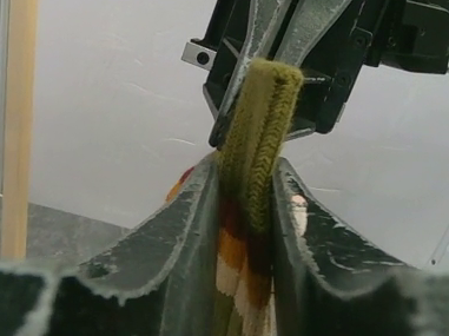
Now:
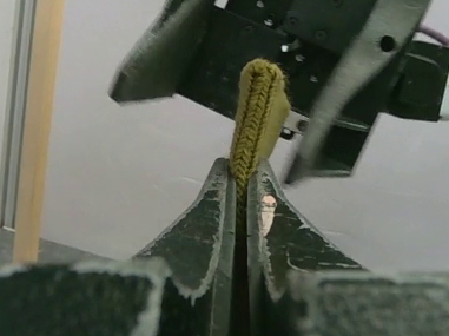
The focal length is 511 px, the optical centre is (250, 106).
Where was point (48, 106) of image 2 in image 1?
[31, 65]
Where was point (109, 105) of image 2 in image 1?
[95, 65]
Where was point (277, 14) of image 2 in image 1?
moved
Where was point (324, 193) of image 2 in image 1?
[315, 152]
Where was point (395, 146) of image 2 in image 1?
[388, 99]
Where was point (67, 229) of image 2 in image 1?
[58, 193]
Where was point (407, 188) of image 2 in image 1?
[400, 142]
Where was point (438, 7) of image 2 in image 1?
out of view
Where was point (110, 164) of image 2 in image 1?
[99, 126]
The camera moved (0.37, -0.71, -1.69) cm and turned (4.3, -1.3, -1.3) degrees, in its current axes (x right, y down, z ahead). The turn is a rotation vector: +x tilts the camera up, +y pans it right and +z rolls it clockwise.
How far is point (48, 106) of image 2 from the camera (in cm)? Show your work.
In image 1: (31, 65)
Lens distortion: small
With the camera's turn undone = (31, 65) rotated by (-4.3, 1.3, 1.3) degrees = (46, 99)
Shift in y = 99 - 106 = -7 px, too small to triangulate
Estimated depth ~ 49.7 cm
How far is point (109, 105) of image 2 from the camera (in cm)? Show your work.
In image 1: (95, 65)
Lens distortion: small
With the camera's turn undone = (95, 65) rotated by (-4.3, 1.3, 1.3) degrees = (109, 100)
Shift in y = 100 - 105 = -5 px, too small to triangulate
Estimated depth ~ 92.3 cm
